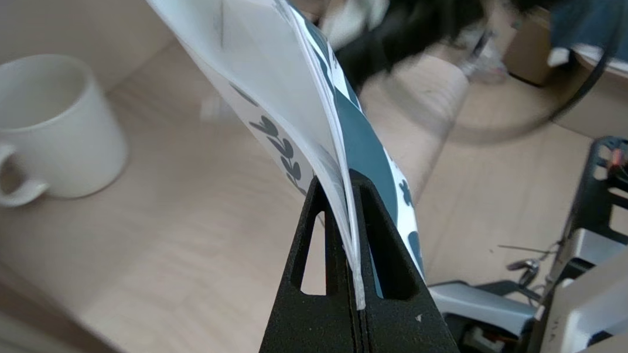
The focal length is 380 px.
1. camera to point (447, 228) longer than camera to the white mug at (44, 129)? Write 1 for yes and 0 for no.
1
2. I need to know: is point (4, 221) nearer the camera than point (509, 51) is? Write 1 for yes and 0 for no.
1
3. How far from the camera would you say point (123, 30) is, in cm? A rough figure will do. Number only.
44
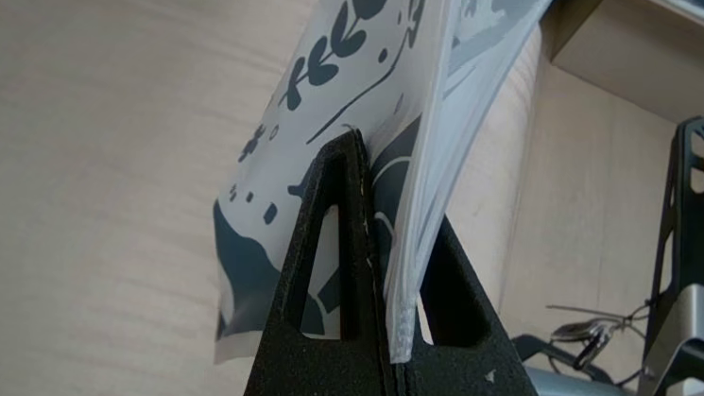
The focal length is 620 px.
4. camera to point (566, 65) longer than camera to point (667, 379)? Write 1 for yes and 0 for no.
1
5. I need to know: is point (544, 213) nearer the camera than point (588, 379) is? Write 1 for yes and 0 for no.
0
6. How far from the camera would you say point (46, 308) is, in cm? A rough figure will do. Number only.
23
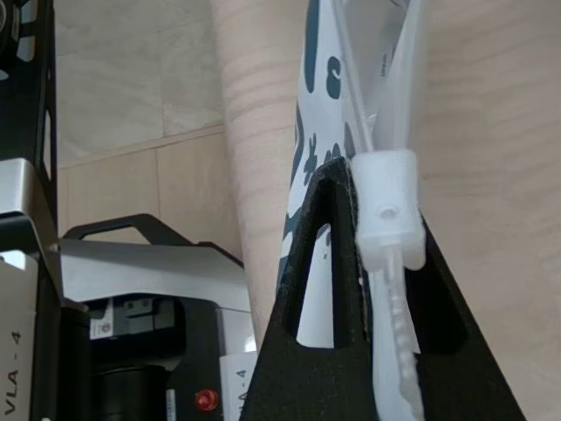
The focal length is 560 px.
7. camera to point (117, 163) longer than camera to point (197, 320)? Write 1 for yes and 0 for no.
1
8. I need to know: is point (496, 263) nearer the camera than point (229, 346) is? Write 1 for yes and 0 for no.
1
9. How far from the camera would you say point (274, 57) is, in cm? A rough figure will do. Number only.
30
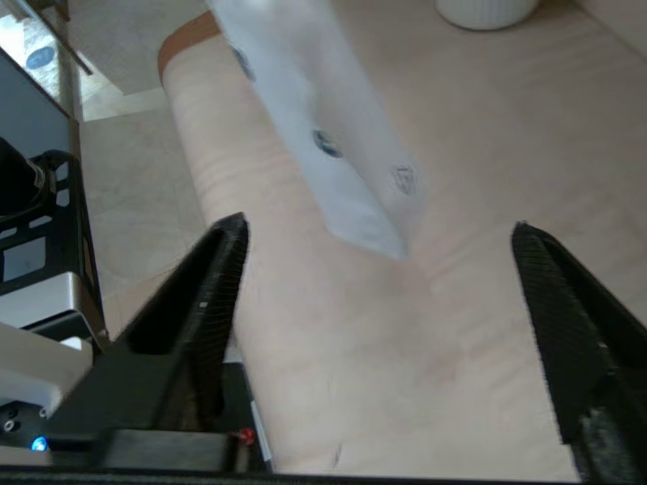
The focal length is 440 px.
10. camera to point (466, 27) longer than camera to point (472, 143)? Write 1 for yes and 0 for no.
1
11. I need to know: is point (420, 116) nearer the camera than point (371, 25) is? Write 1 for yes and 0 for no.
1
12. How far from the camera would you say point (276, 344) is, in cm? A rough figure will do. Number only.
27
